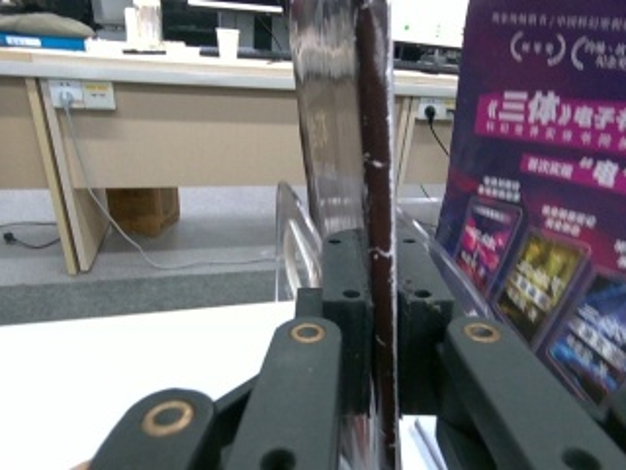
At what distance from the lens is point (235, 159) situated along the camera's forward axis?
4.955 feet

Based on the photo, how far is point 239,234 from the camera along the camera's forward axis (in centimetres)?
195.2

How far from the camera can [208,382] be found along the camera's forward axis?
312mm

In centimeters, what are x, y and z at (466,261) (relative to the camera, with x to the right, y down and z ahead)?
(11.0, 1.9, 29.7)

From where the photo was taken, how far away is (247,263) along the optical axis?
1.74 m

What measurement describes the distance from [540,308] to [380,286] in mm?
206

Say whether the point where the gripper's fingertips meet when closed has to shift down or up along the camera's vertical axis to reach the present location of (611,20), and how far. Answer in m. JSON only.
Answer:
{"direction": "up", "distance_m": 0.108}

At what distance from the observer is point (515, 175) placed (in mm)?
253

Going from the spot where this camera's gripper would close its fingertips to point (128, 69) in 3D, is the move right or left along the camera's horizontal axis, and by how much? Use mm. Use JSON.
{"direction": "left", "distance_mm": 565}

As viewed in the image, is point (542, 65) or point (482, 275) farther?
point (482, 275)

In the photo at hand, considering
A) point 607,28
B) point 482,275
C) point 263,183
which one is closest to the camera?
point 607,28

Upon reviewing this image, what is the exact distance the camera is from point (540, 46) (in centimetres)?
21.9

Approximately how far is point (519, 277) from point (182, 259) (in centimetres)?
160.1

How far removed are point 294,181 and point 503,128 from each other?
136.3 cm

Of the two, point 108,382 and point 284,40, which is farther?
point 284,40

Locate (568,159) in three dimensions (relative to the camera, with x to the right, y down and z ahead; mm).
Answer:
(138, -41, 222)

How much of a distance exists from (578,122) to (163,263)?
1650mm

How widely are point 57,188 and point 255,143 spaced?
25.94 inches

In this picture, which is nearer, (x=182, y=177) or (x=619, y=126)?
(x=619, y=126)

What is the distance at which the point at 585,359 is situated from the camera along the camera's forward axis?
211mm

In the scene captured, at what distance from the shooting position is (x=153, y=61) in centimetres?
132.0

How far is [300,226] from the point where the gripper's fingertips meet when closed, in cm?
12.4

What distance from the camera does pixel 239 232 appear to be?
197.8 centimetres

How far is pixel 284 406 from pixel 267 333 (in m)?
0.32

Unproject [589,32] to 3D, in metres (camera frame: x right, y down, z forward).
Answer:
(0.134, -0.098, 0.198)

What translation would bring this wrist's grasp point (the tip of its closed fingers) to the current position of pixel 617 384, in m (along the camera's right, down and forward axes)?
(0.132, 0.065, 0.083)

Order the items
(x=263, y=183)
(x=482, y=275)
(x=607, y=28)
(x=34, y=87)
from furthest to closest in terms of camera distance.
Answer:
(x=263, y=183) > (x=34, y=87) > (x=482, y=275) > (x=607, y=28)
